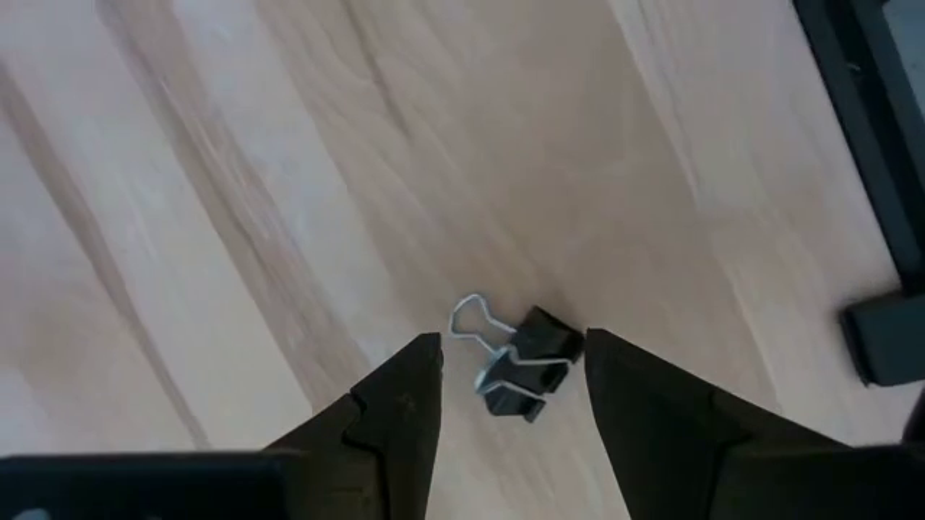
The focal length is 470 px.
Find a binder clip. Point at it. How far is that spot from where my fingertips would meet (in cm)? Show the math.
Where the fingertips would meet: at (509, 346), depth ≈ 11.0 cm
Binder clip: at (525, 370), depth ≈ 14.0 cm
Forward = object depth − fingertip depth = 14.0 − 11.0 = 3.0 cm
Right of the fingertips ≈ 0.8 cm
Down from the fingertips ≈ 1.3 cm
Straight-line distance = √(forward² + right² + down²) = √(3.0² + 0.8² + 1.3²) = 3.4 cm
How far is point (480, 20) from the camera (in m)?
0.134
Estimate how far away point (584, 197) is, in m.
0.138
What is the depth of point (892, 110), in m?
0.125
